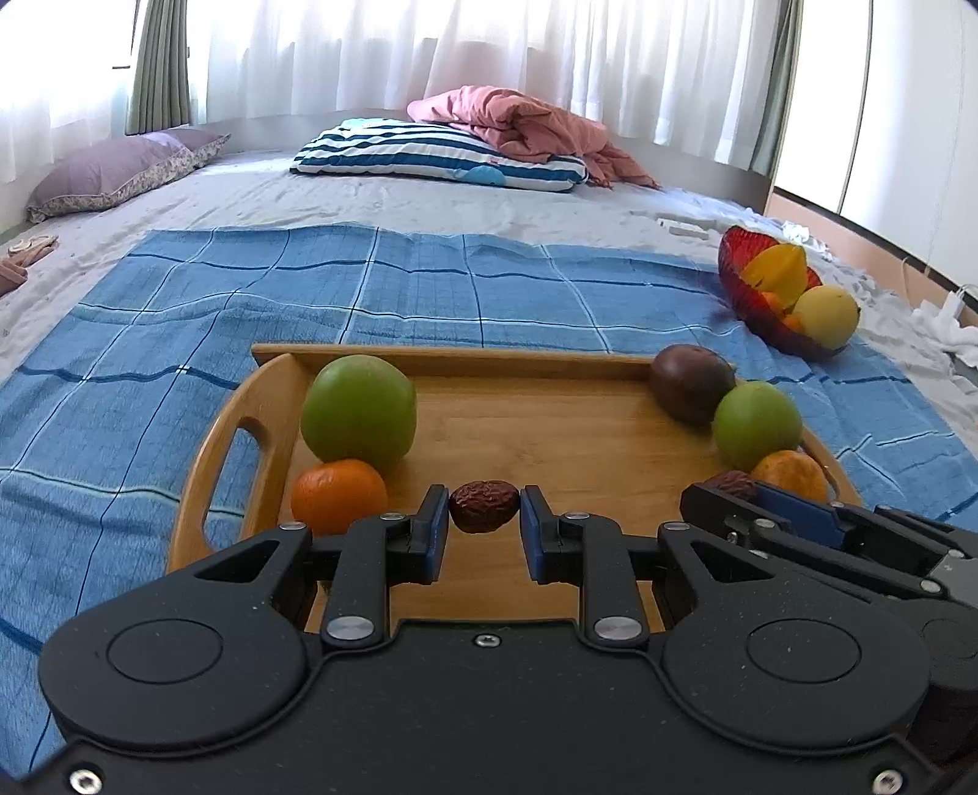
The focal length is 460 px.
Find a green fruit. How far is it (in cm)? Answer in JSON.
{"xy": [358, 410], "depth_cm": 20.3}
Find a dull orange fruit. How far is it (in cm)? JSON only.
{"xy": [341, 492], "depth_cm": 17.3}
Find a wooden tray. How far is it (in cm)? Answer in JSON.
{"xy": [579, 426], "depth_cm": 28.6}
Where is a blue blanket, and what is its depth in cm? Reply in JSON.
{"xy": [107, 415], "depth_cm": 23.2}
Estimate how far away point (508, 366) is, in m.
0.316
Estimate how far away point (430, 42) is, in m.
1.201
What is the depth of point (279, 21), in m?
1.050
